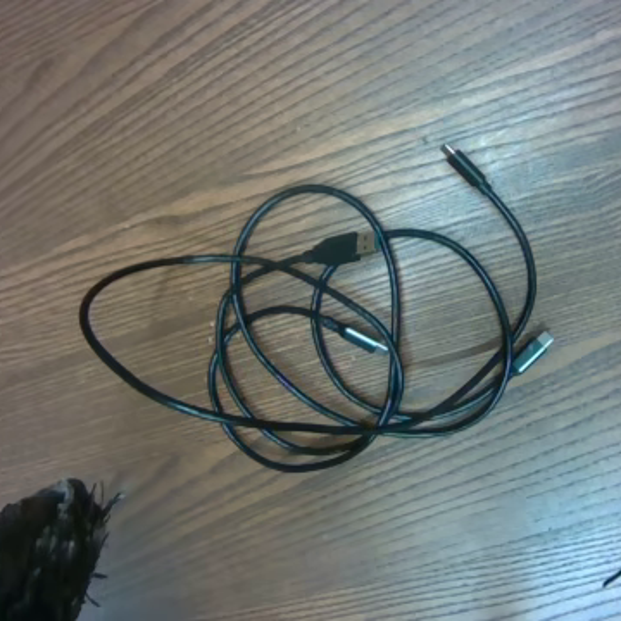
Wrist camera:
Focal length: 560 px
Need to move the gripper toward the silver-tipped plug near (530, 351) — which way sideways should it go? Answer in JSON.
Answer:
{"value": "right"}
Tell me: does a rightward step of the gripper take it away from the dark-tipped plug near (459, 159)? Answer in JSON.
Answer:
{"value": false}
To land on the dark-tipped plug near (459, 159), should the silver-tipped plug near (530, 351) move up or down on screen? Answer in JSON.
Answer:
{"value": "up"}
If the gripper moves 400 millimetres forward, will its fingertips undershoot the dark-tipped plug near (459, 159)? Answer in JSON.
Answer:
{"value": false}
